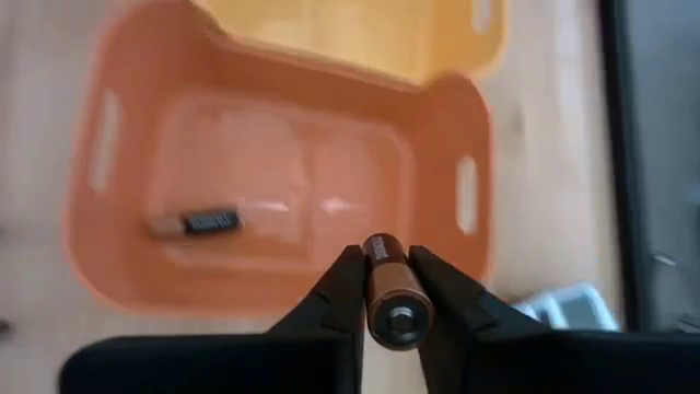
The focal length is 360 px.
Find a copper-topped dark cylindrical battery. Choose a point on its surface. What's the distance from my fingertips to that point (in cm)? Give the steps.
Where the fingertips would meet: pixel (386, 260), depth ≈ 10.9 cm
Copper-topped dark cylindrical battery: pixel (389, 293), depth ≈ 7.1 cm
Forward = object depth - fingertip depth = 7.1 - 10.9 = -3.8 cm
Right of the fingertips ≈ -0.3 cm
Down from the fingertips ≈ 0.0 cm
Straight-line distance = √(forward² + right² + down²) = √((-3.8)² + (-0.3)² + 0.0²) = 3.8 cm
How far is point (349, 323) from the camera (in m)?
0.062
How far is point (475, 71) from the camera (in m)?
0.204
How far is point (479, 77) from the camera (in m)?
0.204
